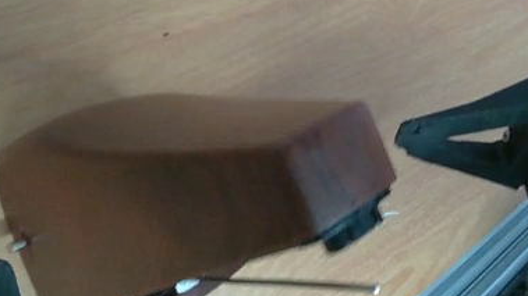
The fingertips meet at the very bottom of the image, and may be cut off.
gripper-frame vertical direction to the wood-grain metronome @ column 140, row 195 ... Down.
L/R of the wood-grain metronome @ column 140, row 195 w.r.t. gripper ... Left.
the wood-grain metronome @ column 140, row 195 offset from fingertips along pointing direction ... 7.1 cm.
